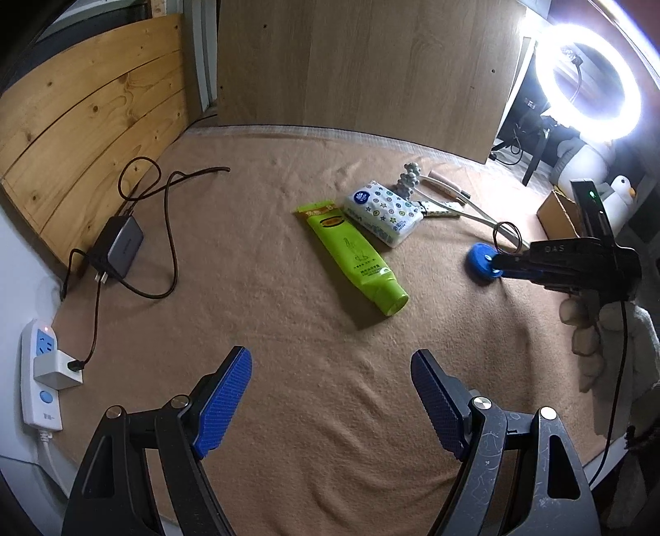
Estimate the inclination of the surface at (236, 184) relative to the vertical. 90 degrees
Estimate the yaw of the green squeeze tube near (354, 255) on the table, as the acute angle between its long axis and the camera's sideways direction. 59 degrees
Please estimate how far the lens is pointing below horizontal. 56 degrees
